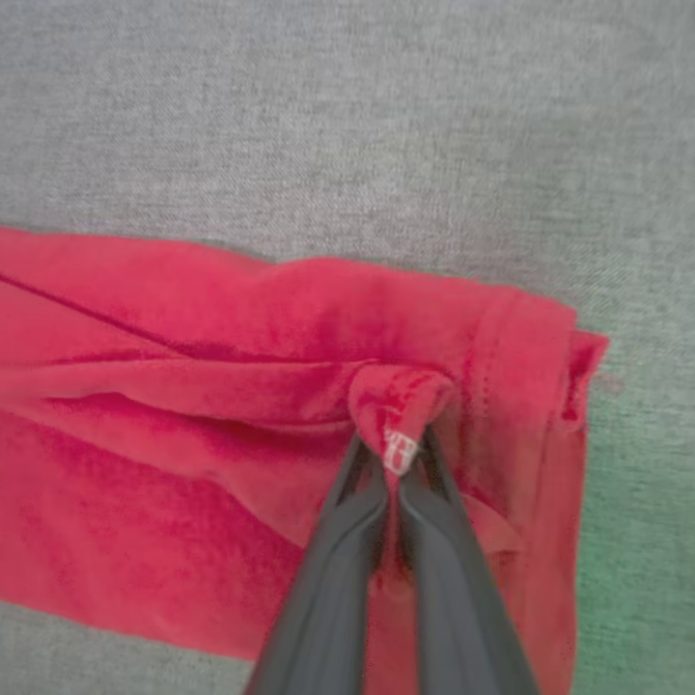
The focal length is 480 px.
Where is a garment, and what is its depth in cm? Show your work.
Position in the image: (66, 406)
Edge pixels: (144, 635), (190, 244)
Apparent span = √((190 - 144)² + (635 - 244)²) = 394 px
True span ≈ 9.7 cm
Depth = focal length · true span / apparent span = 480 · 9.7 / 394 = 11.8 cm
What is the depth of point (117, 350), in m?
0.11
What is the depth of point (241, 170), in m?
0.13
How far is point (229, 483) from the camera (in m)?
0.11
